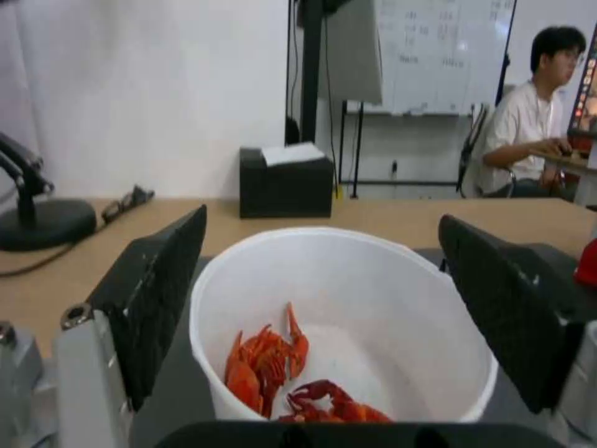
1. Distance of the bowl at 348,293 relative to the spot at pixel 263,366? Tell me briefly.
It's about 12.5 cm.
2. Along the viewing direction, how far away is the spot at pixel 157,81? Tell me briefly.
About 66.8 cm.
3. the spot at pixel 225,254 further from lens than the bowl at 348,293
no
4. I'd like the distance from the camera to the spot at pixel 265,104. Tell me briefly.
That's 72.4 cm.
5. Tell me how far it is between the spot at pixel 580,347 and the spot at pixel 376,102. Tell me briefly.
About 186.5 cm apart.
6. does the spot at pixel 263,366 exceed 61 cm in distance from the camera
no
